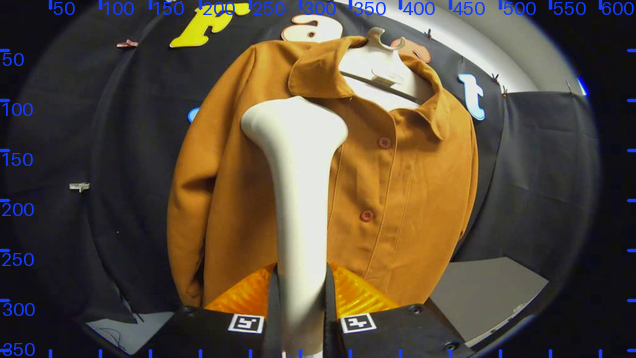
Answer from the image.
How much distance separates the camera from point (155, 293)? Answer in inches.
The camera is 22.7 in from point (155, 293).
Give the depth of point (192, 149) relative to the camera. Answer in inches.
Looks like 7.4 in.
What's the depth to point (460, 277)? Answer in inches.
12.6 in, roughly.
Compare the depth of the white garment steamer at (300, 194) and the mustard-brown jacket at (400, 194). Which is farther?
Farther: the mustard-brown jacket
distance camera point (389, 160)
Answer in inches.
Looks like 8.7 in.
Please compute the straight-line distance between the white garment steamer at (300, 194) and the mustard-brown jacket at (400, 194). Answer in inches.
It comes to 6.0 in.
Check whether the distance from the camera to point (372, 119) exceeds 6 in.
Yes.
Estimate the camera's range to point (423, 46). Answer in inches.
Roughly 24.6 in from the viewpoint.
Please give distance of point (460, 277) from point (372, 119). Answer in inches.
My estimate is 16.9 in.
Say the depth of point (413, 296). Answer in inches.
The camera is 9.2 in from point (413, 296).
